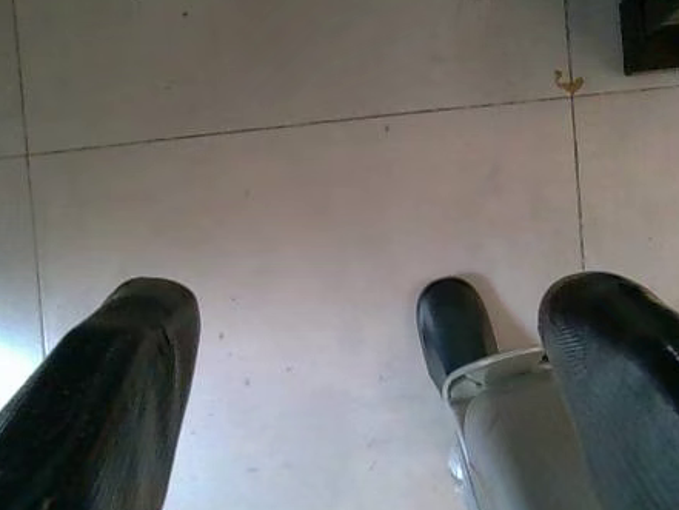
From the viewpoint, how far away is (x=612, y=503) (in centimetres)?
8.0

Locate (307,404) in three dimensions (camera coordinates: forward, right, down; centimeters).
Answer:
(65.4, -3.3, 15.8)

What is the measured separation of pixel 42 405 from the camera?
0.206 ft

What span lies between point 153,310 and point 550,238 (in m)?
0.600

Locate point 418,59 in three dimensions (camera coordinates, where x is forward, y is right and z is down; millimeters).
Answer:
(646, 81, -200)

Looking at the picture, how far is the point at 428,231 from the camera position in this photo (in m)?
0.645

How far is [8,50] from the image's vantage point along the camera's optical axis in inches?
27.22

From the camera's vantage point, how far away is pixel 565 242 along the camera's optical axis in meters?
0.633

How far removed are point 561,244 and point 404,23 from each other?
27.6 centimetres

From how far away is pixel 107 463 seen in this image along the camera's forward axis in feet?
0.203

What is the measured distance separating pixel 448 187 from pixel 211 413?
13.65 inches

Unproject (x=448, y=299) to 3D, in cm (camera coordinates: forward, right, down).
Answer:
(61.7, 10.9, 4.5)

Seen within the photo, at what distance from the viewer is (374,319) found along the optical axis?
650 mm

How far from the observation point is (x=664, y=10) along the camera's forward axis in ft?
1.697

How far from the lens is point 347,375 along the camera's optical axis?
0.651 metres

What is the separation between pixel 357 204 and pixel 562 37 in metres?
0.264

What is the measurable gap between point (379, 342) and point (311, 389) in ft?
0.284

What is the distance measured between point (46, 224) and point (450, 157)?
44.3 cm
